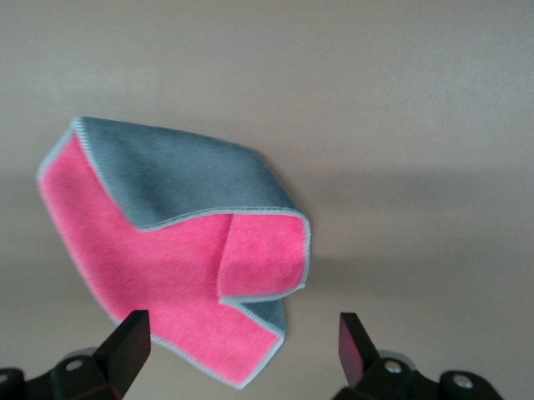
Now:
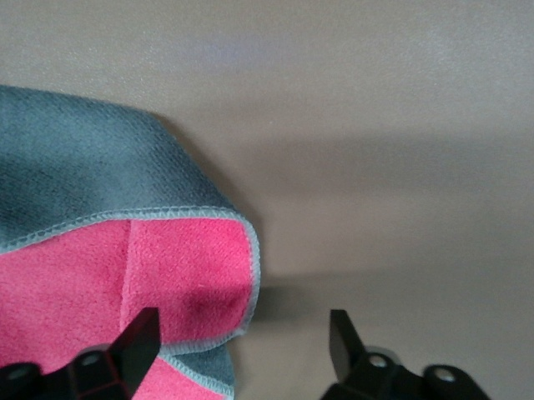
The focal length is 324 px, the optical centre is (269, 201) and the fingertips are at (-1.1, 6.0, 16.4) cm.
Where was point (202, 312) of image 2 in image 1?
[272, 277]
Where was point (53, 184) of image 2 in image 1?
[185, 189]
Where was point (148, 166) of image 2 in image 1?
[252, 182]
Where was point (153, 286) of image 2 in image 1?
[243, 257]
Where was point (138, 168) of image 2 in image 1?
[245, 183]
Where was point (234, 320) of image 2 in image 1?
[292, 283]
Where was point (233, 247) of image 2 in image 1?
[293, 236]
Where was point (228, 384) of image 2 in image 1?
[281, 329]
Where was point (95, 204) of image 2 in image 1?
[209, 203]
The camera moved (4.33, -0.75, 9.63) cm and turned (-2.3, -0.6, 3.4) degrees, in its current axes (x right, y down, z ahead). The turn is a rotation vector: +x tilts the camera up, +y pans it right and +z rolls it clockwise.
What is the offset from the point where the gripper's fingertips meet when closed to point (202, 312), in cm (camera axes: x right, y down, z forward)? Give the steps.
Match in image 1: (272, 277)
Lens distortion: small
Corrected for the turn = (272, 277) rotated by (2.3, 0.6, -3.4) degrees = (279, 263)
Parallax in x = 279 - 202 = 77 px
Pixels from centre = 279 - 269 = 10 px
Depth = (focal length · move right - pixels from centre · move ahead) / parallax = (324 · 4.33 - 10 · 9.63) / 77 = (1402.92 - 96.3) / 77 = 1306.62 / 77 = 17.0 cm
Right of the camera = (x - centre x) · depth / focal length = (202 - 269) · 17.0 / 324 = -3.5 cm
Down from the camera = (y - centre y) · depth / focal length = (312 - 201) · 17.0 / 324 = 5.8 cm
From the fingertips = (right, down, depth) - fingertips = (-3.5, 5.8, 17.0) - (-1.1, 6.0, 16.4) = (-2.4, -0.2, 0.6) cm
Would closing now pinch that exact spot? maybe
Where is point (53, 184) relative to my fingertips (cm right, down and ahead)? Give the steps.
Match in image 1: (185, 189)
Lens distortion: small
Corrected for the turn = (185, 189) rotated by (2.3, 0.6, -3.4) degrees = (187, 181)
Parallax in x = 187 - 53 = 134 px
Pixels from centre = 187 - 269 = -82 px
Depth = (focal length · move right - pixels from centre · move ahead) / parallax = (324 · 4.33 - (-82) · 9.63) / 134 = (1402.92 - (-789.66)) / 134 = 2192.58 / 134 = 16.4 cm
Right of the camera = (x - centre x) · depth / focal length = (53 - 269) · 16.4 / 324 = -10.9 cm
Down from the camera = (y - centre y) · depth / focal length = (184 - 201) · 16.4 / 324 = -0.9 cm
From the fingertips = (right, down, depth) - fingertips = (-10.9, -0.9, 16.4) - (-1.1, 6.0, 16.4) = (-9.8, -6.9, 0.0) cm
Would closing now pinch that exact spot? no
